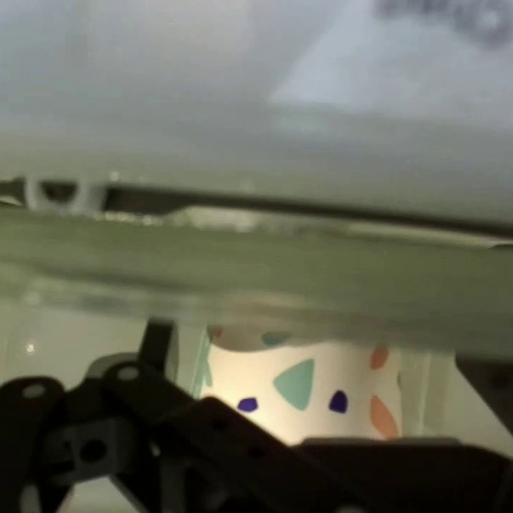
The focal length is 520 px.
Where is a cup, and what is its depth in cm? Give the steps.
Pixel: (302, 392)
Edge pixels: (196, 376), (401, 402)
Apparent span = sqrt((401 - 196)^2 + (402 - 376)^2) = 207 px
True span: about 6.2 cm
Distance = focal length * true span / apparent span = 520 * 6.2 / 207 = 15.6 cm
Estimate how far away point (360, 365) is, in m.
0.146
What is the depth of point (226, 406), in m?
0.096
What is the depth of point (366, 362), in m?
0.146
